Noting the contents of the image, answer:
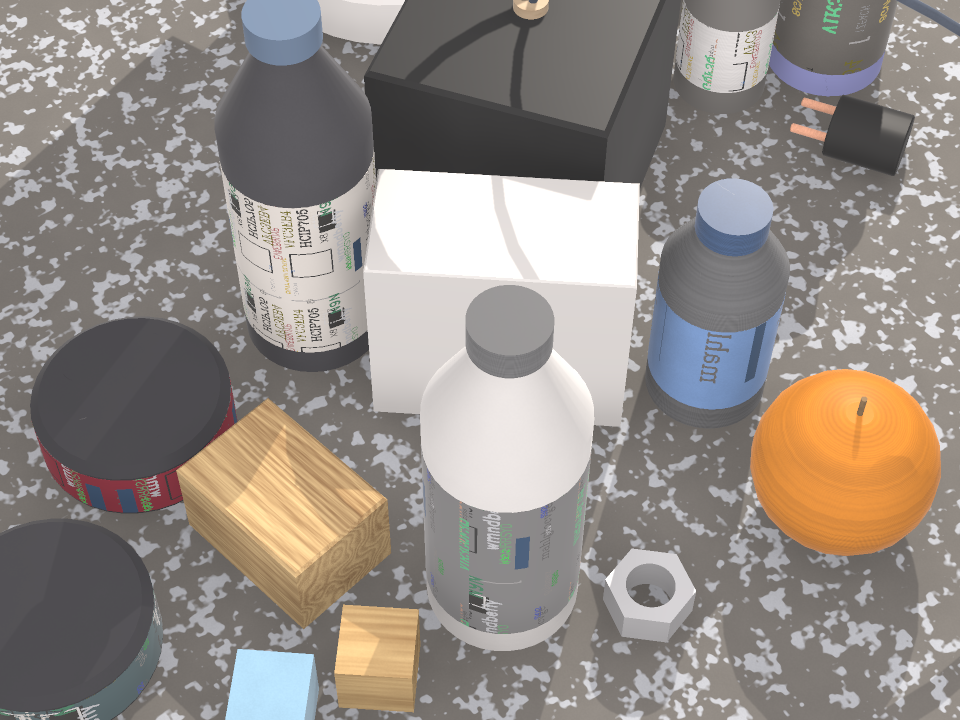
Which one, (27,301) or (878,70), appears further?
(878,70)

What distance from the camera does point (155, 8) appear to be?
0.96 meters

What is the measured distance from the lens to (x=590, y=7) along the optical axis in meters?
0.79

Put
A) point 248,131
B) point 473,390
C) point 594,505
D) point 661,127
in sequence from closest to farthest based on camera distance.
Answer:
point 473,390 → point 248,131 → point 594,505 → point 661,127

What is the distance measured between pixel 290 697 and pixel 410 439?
14.7 centimetres

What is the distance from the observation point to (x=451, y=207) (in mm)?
743

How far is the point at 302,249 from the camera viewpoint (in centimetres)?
74.6

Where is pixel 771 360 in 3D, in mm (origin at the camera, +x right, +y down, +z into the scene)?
(132, 0, 821)

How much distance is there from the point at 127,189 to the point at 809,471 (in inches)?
14.47

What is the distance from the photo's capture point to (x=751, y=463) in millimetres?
746

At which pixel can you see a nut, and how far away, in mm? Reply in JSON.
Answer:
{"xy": [655, 574], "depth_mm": 745}

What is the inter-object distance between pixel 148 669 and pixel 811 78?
1.461 feet

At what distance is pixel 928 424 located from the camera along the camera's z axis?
73.0cm

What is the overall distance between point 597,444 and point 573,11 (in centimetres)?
18.9

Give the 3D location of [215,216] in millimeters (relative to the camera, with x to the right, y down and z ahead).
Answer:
(-127, -69, 870)

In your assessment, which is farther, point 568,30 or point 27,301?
point 27,301

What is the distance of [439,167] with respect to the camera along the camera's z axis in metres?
0.79

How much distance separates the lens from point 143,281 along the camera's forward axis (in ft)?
2.78

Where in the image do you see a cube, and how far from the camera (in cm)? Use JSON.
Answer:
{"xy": [377, 658], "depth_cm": 69.8}
